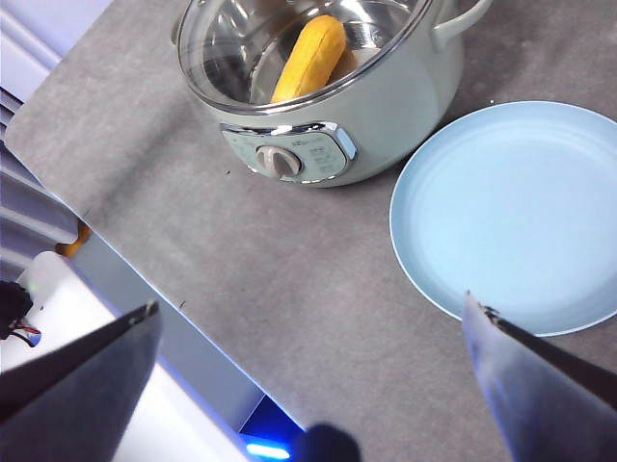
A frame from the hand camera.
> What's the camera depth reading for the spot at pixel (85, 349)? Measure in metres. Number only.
0.096
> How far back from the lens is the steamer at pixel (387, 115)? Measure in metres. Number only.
0.348
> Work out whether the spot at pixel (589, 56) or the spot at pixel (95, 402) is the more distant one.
spot at pixel (589, 56)
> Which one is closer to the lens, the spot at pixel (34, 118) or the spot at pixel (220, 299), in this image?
spot at pixel (220, 299)
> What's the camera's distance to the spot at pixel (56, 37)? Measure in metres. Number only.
1.278
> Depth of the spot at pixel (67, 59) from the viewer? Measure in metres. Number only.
0.756
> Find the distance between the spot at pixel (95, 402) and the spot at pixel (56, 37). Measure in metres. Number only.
1.509
